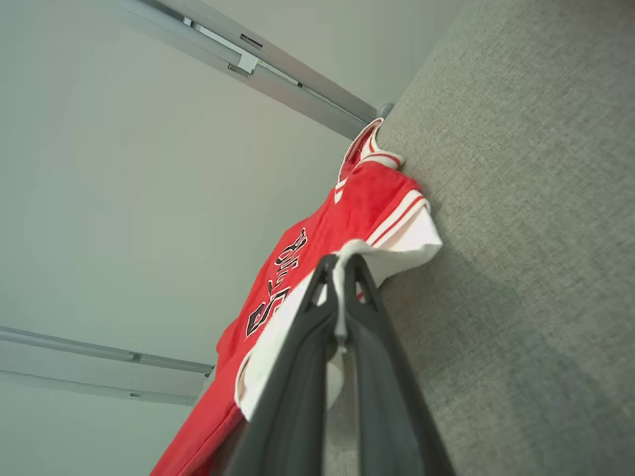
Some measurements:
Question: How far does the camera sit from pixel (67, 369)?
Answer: approximately 100.1 centimetres

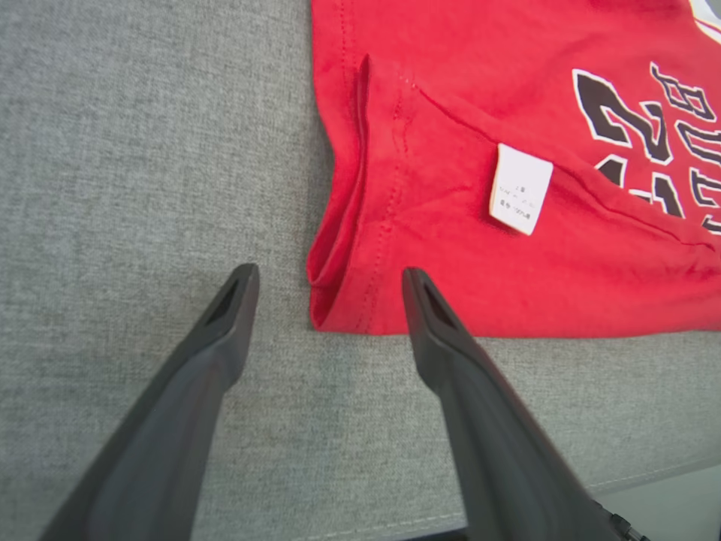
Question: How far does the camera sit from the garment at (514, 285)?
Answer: approximately 16.1 centimetres

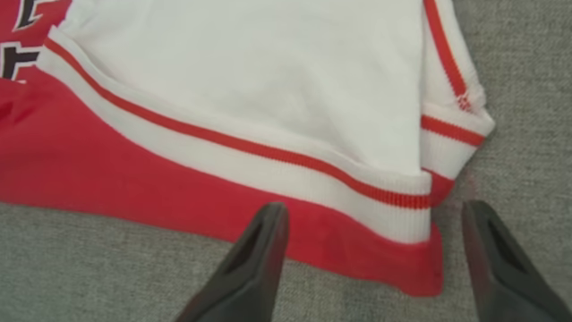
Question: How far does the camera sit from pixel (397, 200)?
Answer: approximately 10.6 centimetres

